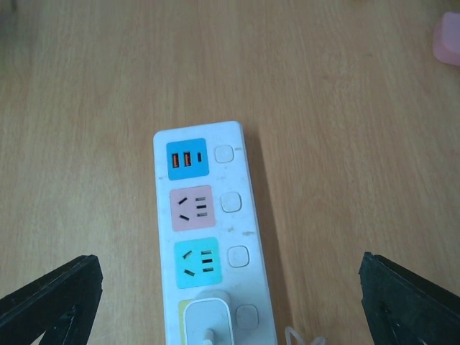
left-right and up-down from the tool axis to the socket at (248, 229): right: 1.4 centimeters, down: 6.4 centimeters
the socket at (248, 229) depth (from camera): 21.8 centimeters
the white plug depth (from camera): 16.3 centimeters
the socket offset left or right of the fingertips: right: 1.4 centimeters
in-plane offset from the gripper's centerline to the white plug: left: 1.2 centimeters, down: 7.5 centimeters
